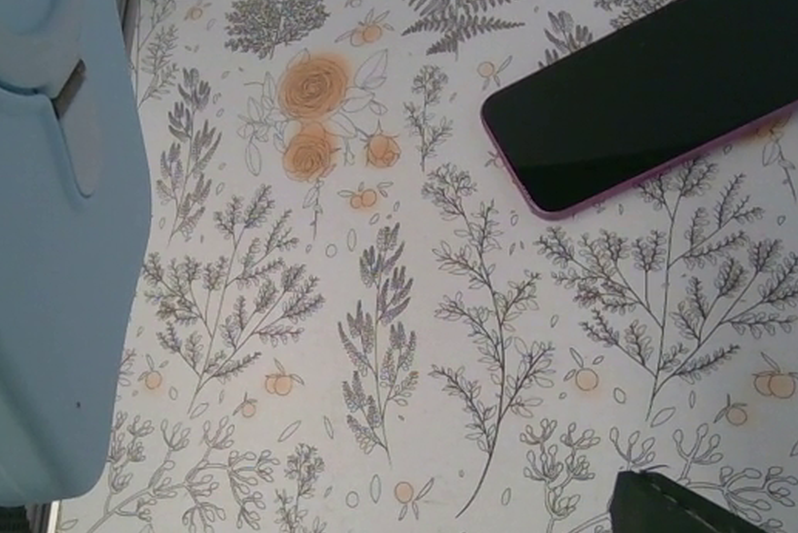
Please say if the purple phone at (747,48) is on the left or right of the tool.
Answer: right
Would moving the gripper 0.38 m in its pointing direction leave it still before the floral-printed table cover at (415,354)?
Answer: no
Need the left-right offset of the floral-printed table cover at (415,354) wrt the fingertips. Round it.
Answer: right 0.04 m
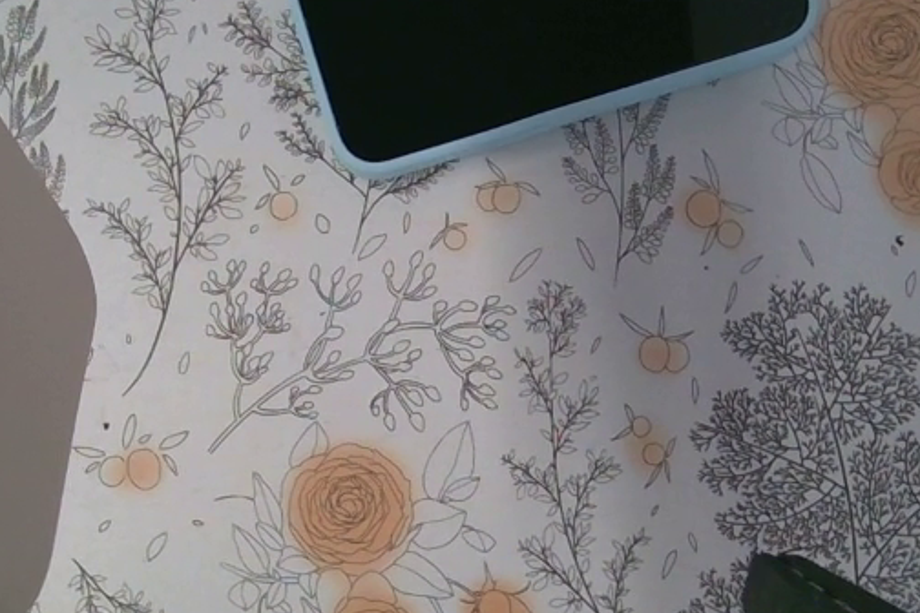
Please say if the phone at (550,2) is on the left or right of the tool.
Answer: right
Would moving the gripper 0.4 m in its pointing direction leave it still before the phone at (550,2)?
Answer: no
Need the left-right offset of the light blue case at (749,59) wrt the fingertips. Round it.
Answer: right 0.10 m
